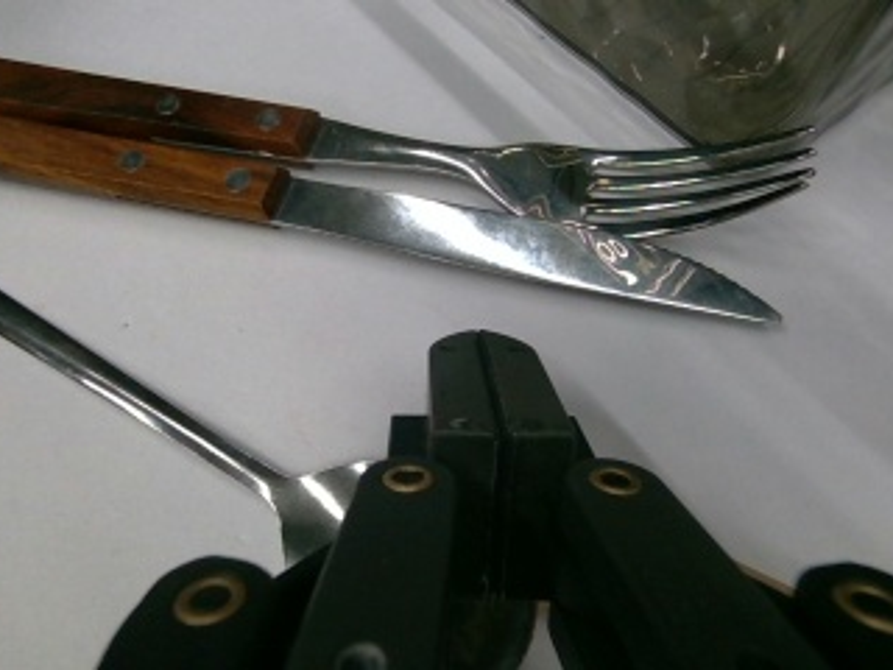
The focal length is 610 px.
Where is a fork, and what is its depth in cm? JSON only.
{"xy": [643, 194], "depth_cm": 13.1}
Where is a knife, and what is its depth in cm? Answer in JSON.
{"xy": [233, 188], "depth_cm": 13.5}
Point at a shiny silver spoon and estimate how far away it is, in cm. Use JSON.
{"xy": [305, 498], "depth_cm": 11.5}
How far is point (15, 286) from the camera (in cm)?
14.3
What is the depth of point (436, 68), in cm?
15.5
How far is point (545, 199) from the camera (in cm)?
13.3
